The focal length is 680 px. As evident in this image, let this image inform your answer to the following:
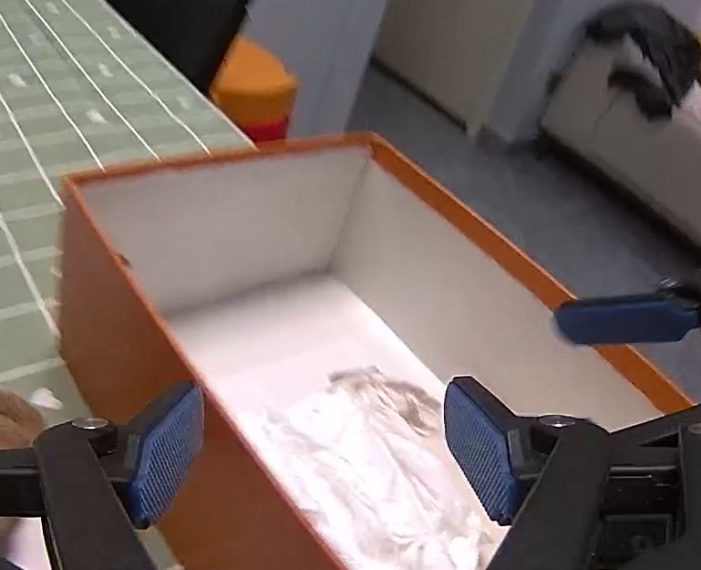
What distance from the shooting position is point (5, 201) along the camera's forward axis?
1.457 feet

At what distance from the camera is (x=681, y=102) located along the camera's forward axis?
2.279m

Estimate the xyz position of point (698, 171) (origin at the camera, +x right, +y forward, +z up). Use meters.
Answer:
(1.254, 2.196, 0.382)

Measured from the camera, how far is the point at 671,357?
1.900 m

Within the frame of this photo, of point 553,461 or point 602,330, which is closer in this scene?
point 553,461

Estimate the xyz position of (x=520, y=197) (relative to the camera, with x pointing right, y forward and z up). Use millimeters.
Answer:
(617, 2396, 309)

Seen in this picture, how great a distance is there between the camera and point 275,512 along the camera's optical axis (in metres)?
0.216

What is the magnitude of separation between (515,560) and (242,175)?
1.091 ft

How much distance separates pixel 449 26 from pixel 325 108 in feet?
3.814

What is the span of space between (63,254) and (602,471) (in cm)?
29.9

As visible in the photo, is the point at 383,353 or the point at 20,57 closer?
the point at 383,353

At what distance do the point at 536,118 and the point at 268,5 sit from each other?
153.7cm

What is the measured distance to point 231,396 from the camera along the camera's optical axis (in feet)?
1.251

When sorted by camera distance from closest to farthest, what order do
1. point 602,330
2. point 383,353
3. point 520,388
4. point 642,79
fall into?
point 602,330 → point 520,388 → point 383,353 → point 642,79

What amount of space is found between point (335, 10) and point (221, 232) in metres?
1.279

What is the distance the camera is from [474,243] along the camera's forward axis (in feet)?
1.303

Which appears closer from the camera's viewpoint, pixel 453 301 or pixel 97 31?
pixel 453 301

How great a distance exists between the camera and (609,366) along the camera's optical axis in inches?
13.55

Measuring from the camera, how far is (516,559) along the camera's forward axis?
0.224ft

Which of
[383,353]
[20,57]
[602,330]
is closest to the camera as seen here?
[602,330]

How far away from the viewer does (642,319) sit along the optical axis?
22.6 cm

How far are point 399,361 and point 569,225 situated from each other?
2.059 m

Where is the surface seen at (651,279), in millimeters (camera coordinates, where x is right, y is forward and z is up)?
(1053, 2227, 5)
